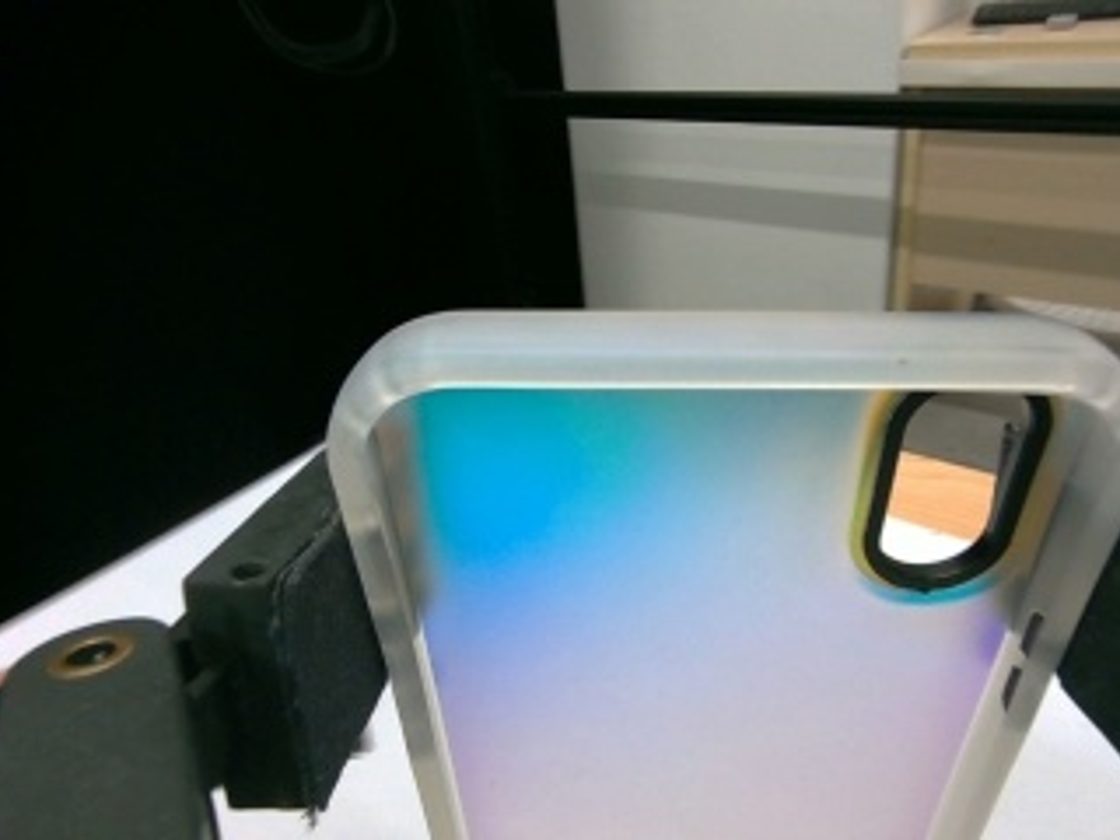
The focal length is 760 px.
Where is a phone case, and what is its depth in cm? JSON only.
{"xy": [687, 670], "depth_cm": 8.1}
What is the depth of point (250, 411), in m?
1.376
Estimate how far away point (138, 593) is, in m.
0.435
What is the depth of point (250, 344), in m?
1.349
